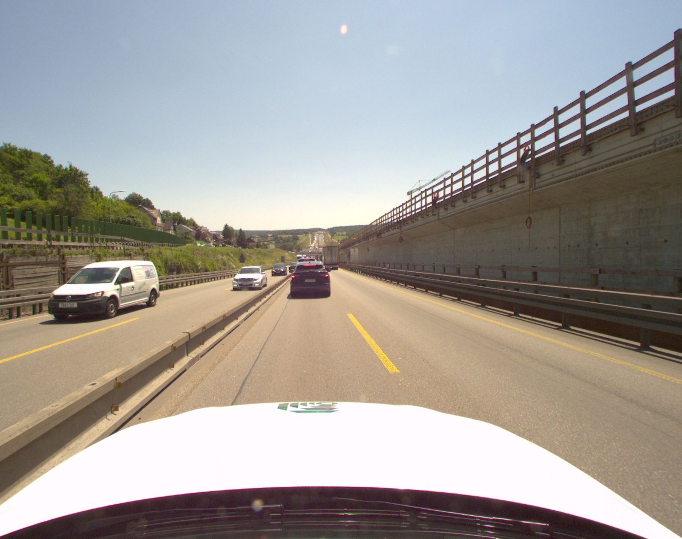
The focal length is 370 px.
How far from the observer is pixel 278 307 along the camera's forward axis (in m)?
12.6

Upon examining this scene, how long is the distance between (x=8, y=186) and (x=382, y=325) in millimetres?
71879

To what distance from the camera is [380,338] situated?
24.4 feet

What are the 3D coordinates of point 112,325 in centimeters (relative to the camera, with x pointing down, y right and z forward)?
(149, -614, 933)

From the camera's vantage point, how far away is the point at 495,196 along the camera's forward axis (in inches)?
660

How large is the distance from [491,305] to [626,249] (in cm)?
405

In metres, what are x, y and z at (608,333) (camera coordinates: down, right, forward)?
(1.38, 5.75, 8.81)

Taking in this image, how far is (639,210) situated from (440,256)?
1580 cm

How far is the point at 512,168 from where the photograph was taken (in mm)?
15450

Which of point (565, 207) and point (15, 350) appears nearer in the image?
point (15, 350)

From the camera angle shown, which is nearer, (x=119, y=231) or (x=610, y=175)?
(x=610, y=175)

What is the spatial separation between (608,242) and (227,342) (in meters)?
11.7

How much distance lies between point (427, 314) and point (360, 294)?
724 cm

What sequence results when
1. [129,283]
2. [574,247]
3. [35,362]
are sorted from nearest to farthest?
[35,362] → [129,283] → [574,247]

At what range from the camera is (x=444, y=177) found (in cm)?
2229

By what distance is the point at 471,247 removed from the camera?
21.8 meters

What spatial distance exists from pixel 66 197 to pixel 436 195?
5615 centimetres

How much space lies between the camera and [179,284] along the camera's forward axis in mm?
26298

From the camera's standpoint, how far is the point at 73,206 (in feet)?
173

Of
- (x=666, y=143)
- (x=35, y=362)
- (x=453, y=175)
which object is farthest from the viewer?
(x=453, y=175)

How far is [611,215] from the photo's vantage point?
1209cm

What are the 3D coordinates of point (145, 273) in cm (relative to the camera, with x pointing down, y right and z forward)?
(16, -751, 1343)

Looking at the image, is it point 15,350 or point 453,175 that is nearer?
point 15,350
